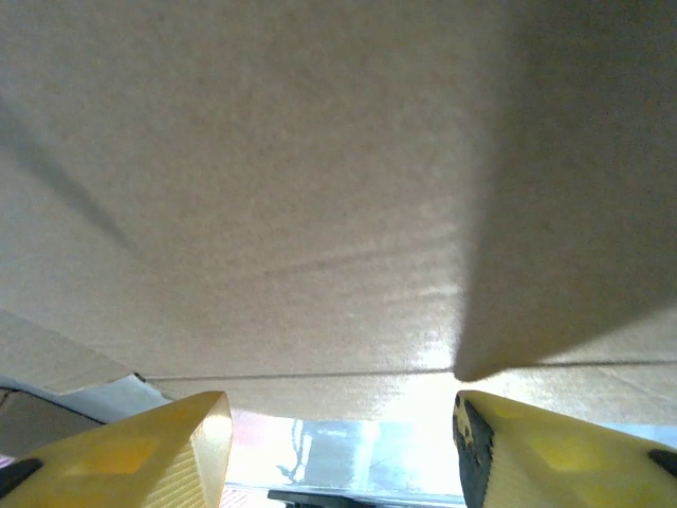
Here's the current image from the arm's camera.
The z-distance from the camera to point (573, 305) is 6.8cm.
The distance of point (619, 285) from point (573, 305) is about 0.8cm.
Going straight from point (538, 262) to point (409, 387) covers 6.2cm.
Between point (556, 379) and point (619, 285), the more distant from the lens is point (556, 379).
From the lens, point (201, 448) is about 7.6cm away.
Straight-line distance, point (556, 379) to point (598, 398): 1.4cm.
